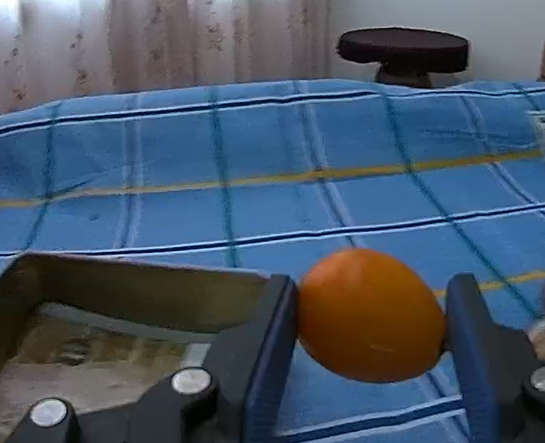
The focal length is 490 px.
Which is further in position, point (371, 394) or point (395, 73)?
point (395, 73)

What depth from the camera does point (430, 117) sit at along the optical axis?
41.1 cm

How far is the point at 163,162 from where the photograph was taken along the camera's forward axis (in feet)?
1.324

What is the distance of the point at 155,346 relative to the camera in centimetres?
24.4

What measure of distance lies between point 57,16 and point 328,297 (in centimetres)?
124.0

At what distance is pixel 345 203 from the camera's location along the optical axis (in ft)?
1.195

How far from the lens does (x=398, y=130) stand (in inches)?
16.17

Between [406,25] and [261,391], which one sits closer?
[261,391]

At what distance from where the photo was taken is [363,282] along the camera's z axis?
0.116 meters

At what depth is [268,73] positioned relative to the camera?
2.145 meters

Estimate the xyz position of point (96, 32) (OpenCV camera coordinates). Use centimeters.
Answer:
(-49.8, -48.8, 119.7)

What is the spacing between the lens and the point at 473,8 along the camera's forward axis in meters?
2.152

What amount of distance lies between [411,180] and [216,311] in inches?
8.60

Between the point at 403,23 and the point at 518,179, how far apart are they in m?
2.254

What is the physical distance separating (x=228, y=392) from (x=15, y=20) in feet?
3.894

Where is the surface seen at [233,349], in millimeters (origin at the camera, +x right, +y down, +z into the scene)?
(-8, 25, 96)

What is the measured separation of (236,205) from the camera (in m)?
0.371

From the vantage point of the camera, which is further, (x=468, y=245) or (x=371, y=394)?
(x=468, y=245)

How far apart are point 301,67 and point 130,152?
201.3 centimetres

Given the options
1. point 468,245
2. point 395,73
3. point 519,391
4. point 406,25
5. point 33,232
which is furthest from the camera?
point 406,25

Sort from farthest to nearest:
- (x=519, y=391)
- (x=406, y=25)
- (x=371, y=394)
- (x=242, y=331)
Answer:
(x=406, y=25)
(x=371, y=394)
(x=242, y=331)
(x=519, y=391)

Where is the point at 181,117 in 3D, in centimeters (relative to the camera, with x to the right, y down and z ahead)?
(-8.2, -8.8, 41.7)

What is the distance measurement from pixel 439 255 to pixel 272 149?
173 mm
